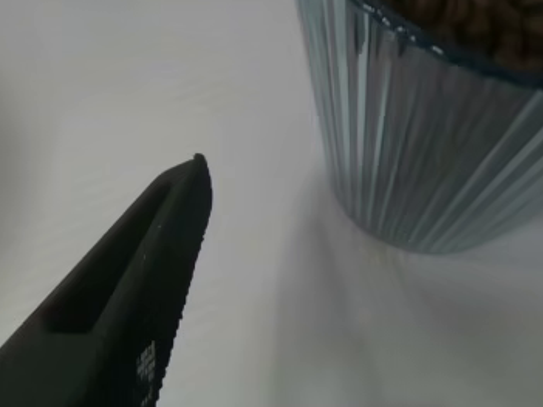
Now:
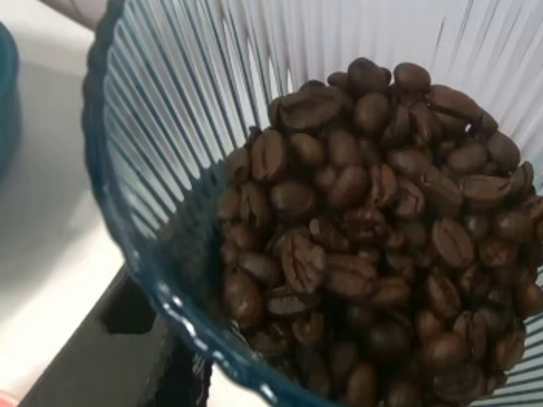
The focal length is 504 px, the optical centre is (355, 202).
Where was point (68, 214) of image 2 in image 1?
out of view
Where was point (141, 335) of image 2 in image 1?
on the gripper
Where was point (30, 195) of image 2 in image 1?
out of view
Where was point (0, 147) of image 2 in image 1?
out of view
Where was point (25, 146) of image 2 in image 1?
out of view
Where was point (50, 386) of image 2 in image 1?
on the gripper
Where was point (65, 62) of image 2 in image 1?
out of view
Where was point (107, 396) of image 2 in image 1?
on the gripper
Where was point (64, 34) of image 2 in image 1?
out of view
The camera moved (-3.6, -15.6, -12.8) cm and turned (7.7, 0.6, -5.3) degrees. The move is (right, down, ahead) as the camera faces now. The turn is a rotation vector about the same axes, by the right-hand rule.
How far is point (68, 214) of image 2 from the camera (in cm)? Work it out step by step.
In image 1: out of view, so can't triangulate
Depth ~ 35.8 cm
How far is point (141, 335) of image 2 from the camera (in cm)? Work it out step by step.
In image 1: it moves with the camera, so can't triangulate
Depth ~ 7.8 cm
